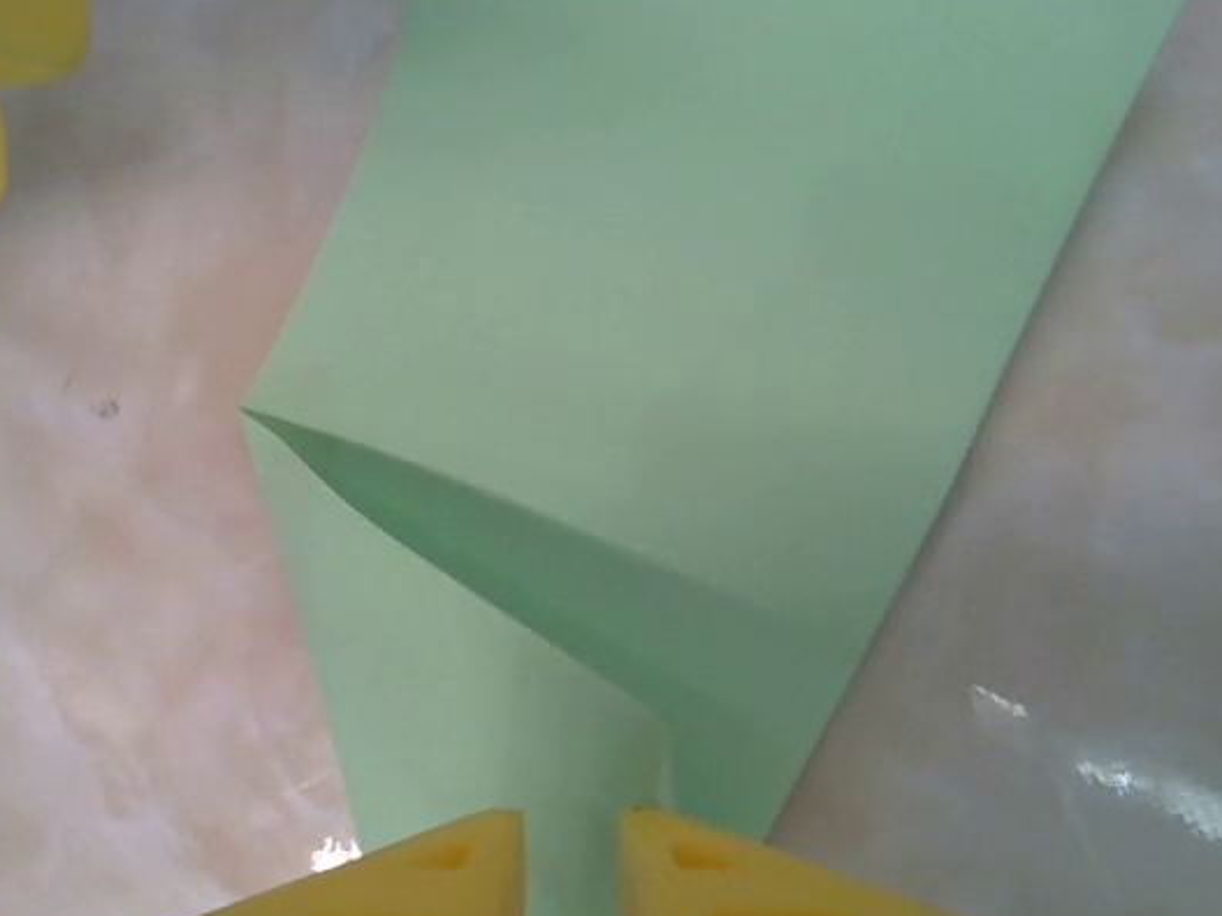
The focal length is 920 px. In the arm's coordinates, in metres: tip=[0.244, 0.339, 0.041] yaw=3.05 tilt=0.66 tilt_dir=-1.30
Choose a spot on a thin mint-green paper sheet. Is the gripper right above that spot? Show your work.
Thin mint-green paper sheet: pixel (638, 360)
Going straight down, the gripper lands at: (626, 813)
Offset right in the image: about 0.002 m
Offset up in the image: about 0.061 m
Image right, in the arm's axes = (cos(yaw), sin(yaw)) = (cos(3.05), sin(3.05)) = (-0.996, 0.091)
Image up, in the arm's axes = (-sin(yaw), cos(yaw)) = (-0.091, -0.996)
Move = offset right * image right + offset up * image up = 0.002 * (-0.996, 0.091) + 0.061 * (-0.091, -0.996) = (-0.008, -0.061) m
Goal = tip + move = (0.244, 0.339) + (-0.008, -0.061) = (0.236, 0.278) m
Length of the move = sqrt((-0.008)^2 + (-0.061)^2) = 0.062 m
Lined up (within 0.02 m)? 0.062 >= 0.02, so no
